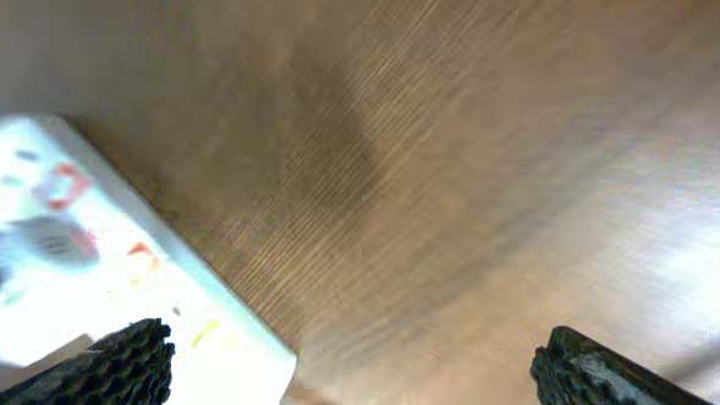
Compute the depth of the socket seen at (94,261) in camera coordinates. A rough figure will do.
19 centimeters
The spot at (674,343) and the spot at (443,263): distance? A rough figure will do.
10 centimeters
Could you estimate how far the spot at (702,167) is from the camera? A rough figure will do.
15 centimeters
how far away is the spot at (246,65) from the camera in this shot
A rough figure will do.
19 centimeters
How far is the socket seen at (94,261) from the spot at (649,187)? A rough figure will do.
25 centimeters
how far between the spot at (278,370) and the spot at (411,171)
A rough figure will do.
12 centimeters
